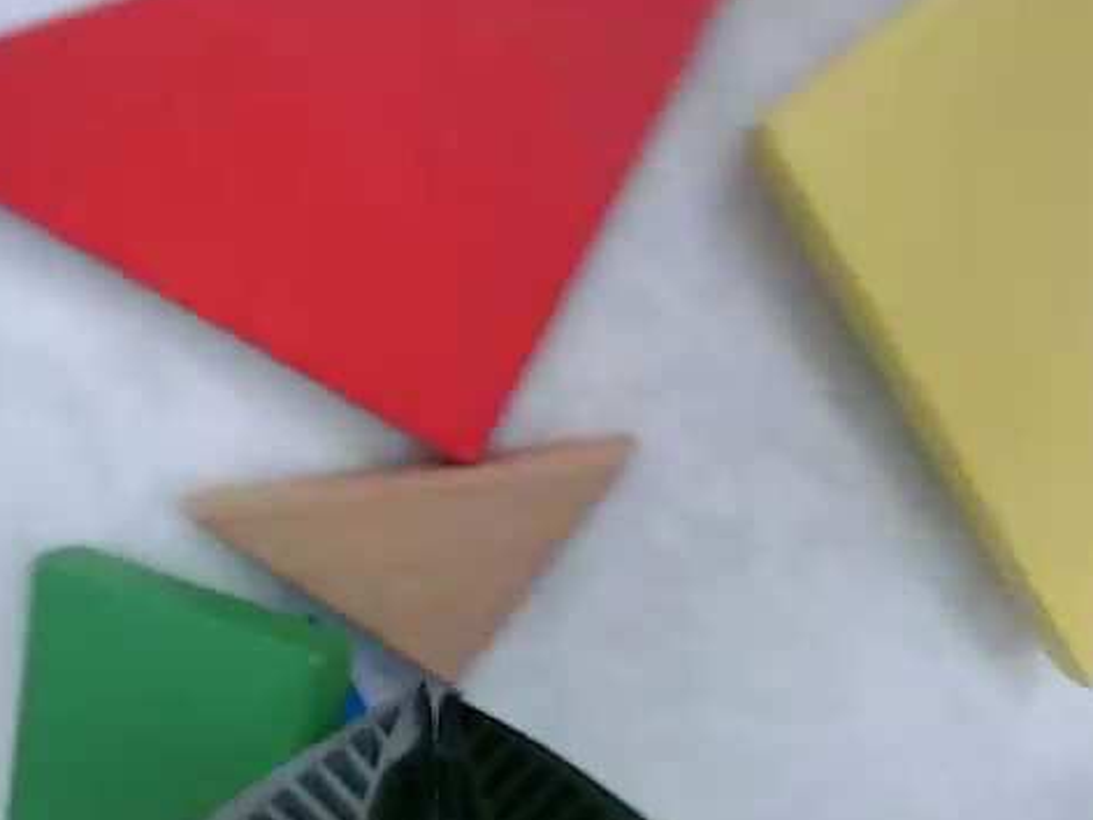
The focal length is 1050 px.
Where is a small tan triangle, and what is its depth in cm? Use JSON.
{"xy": [411, 547], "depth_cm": 11.5}
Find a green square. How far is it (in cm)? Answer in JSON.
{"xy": [154, 707], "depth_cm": 11.9}
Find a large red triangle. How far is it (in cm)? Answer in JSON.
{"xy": [333, 191], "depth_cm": 10.7}
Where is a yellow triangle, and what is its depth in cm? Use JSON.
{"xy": [1017, 284], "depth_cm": 10.7}
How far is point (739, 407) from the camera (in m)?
0.12
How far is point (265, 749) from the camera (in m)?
0.12
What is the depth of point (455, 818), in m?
0.11
